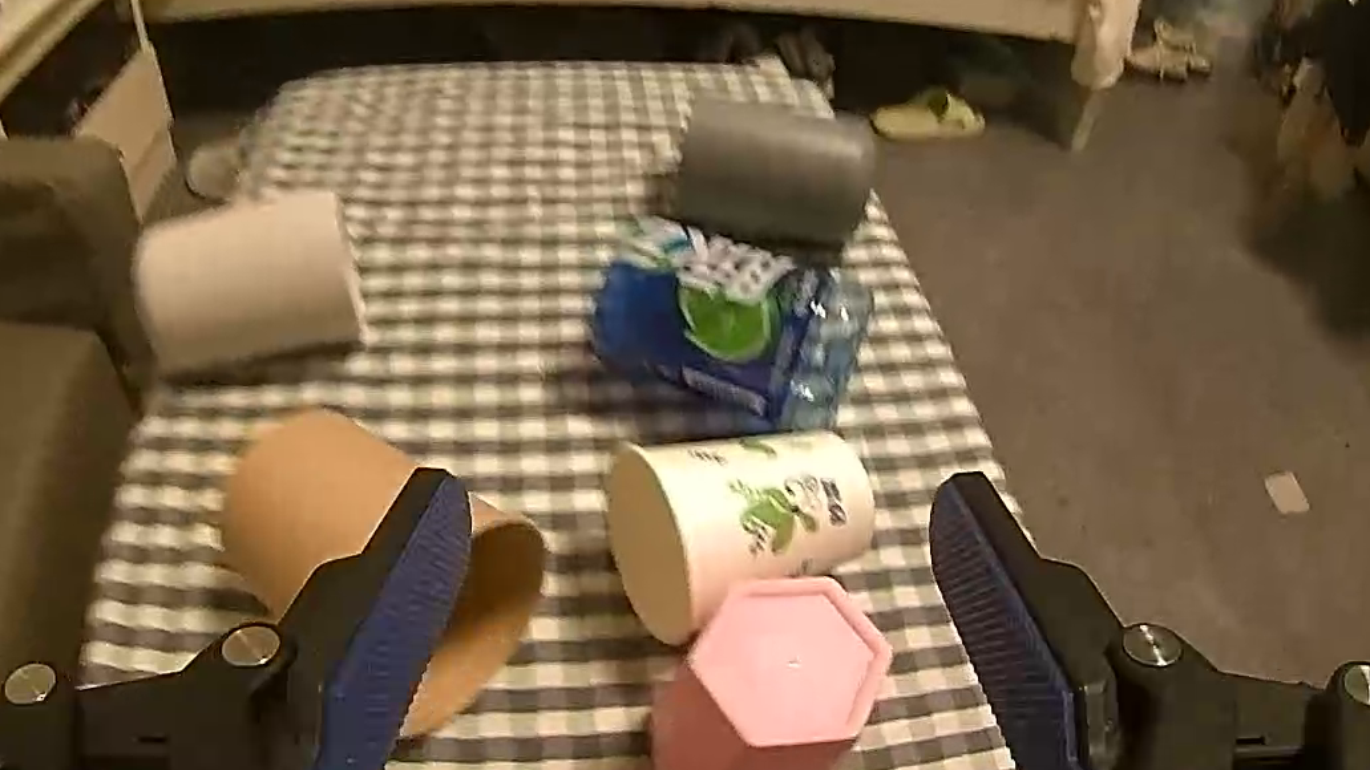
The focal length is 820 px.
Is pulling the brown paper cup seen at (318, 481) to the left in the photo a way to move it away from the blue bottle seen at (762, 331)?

yes

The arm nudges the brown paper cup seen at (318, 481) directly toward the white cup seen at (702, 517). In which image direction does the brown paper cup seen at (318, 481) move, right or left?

right

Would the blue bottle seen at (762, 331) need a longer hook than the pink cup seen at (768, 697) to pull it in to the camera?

yes

